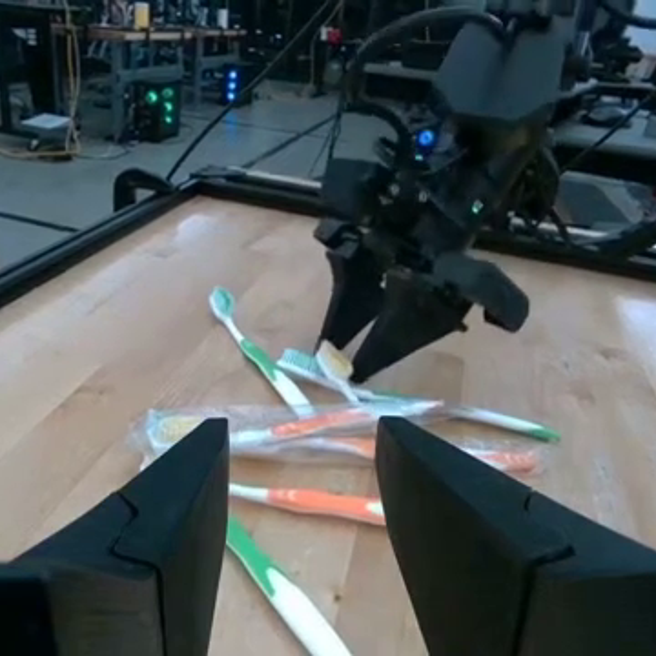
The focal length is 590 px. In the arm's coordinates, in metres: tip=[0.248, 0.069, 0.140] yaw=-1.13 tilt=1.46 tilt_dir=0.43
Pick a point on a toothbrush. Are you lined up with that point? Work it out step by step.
Toothbrush: pixel (303, 618)
Where the gripper would land, going straight down: below the image
Error right in the image ≈ 0.026 m
Error up in the image ≈ 0.073 m
Image right, in the arm's axes = (cos(yaw), sin(yaw)) = (cos(-1.13), sin(-1.13)) = (0.427, -0.904)
Image up, in the arm's axes = (-sin(yaw), cos(yaw)) = (0.904, 0.427)
Move = error right × image right + error up × image up = 0.026 × (0.427, -0.904) + 0.073 × (0.904, 0.427) = (0.077, 0.008) m
Goal = tip + move = (0.248, 0.069) + (0.077, 0.008) = (0.325, 0.077) m
Length of the move = √(0.077² + 0.008²) = 0.077 m
Lined up (within 0.02 m)? 0.077 ≥ 0.02, so no
